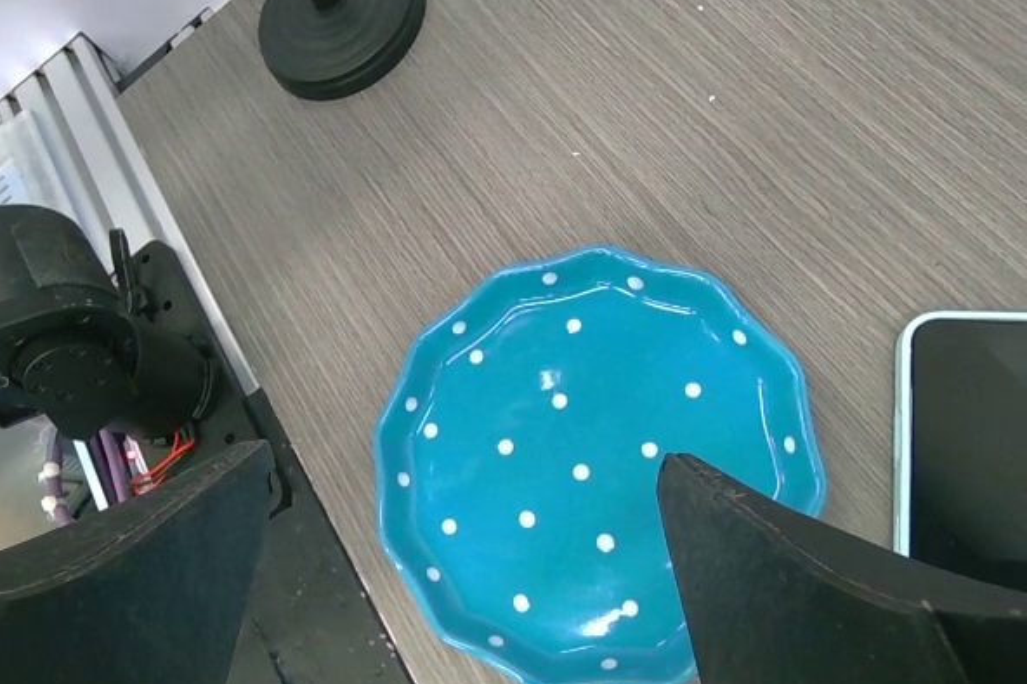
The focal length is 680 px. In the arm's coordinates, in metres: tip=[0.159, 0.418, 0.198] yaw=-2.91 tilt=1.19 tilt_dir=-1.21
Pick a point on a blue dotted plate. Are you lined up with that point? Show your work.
Blue dotted plate: pixel (595, 460)
Going straight down, the gripper lands at: (586, 534)
Offset right in the picture ≈ 0.006 m
Offset up in the picture ≈ 0.033 m
Picture right, in the arm's axes = (cos(yaw), sin(yaw)) = (cos(-2.91), sin(-2.91)) = (-0.973, -0.230)
Picture up, in the arm's axes = (-sin(yaw), cos(yaw)) = (0.230, -0.973)
Move = offset right · picture right + offset up · picture up = 0.006 · (-0.973, -0.230) + 0.033 · (0.230, -0.973) = (0.002, -0.033) m
New position = tip + move = (0.159, 0.418) + (0.002, -0.033) = (0.161, 0.385) m
Distance to move = √(0.002² + (-0.033)²) = 0.033 m
Lined up (within 0.02 m)? 0.033 ≥ 0.02, so no
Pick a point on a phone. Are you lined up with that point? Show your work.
Phone: pixel (965, 450)
Going straight down, the gripper lands at: (586, 534)
Offset right in the picture ≈ 0.151 m
Offset up in the picture ≈ 0.028 m
Picture right, in the arm's axes = (cos(yaw), sin(yaw)) = (cos(-2.91), sin(-2.91)) = (-0.973, -0.230)
Picture up, in the arm's axes = (-sin(yaw), cos(yaw)) = (0.230, -0.973)
Move = offset right · picture right + offset up · picture up = 0.151 · (-0.973, -0.230) + 0.028 · (0.230, -0.973) = (-0.140, -0.062) m
New position = tip + move = (0.159, 0.418) + (-0.140, -0.062) = (0.019, 0.356) m
Distance to move = √((-0.140)² + (-0.062)²) = 0.153 m
Lined up (within 0.02 m)? 0.153 ≥ 0.02, so no
